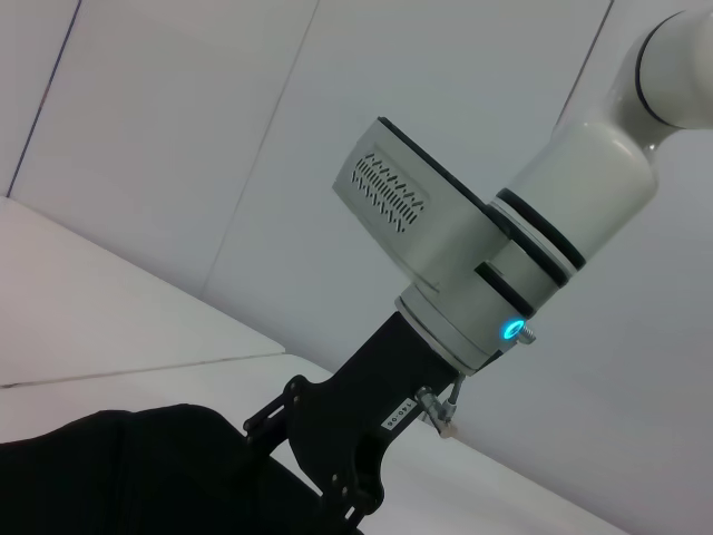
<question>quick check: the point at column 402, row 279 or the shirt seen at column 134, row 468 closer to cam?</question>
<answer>The shirt seen at column 134, row 468 sits closer.</answer>
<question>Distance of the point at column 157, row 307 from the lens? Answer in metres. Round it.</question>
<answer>I'd say 0.85 m.</answer>
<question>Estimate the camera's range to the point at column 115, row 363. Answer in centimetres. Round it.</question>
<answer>The camera is 61 cm from the point at column 115, row 363.</answer>
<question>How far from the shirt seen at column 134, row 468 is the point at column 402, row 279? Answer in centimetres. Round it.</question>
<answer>Estimated: 51 cm.</answer>
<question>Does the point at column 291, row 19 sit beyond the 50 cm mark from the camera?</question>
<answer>Yes</answer>
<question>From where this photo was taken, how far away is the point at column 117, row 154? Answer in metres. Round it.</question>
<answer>Approximately 1.03 m.</answer>
